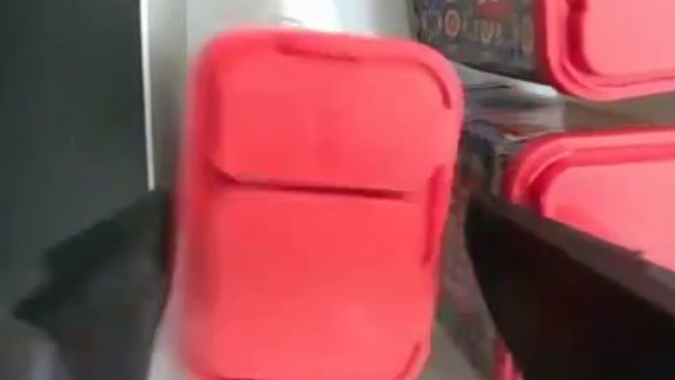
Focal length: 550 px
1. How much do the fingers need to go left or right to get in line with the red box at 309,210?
3 millimeters left, roughly.
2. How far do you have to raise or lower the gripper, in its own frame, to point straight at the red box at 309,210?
I'd say 8 millimeters up.
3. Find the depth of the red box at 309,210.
About 95 millimeters.
